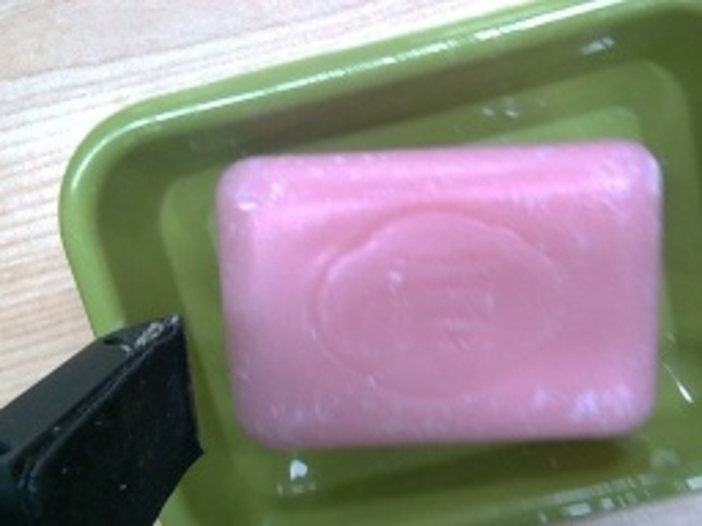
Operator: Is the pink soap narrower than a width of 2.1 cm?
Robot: no
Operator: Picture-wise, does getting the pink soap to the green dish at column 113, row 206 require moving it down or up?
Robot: up
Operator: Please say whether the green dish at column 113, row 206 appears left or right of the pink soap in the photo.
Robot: left
